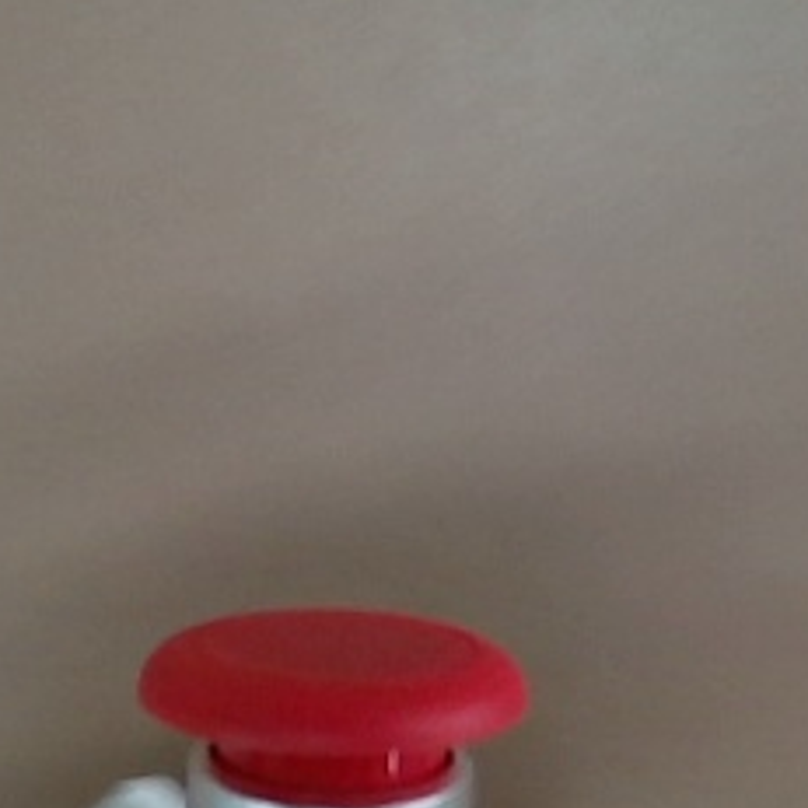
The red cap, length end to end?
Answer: 4.1 cm or so.
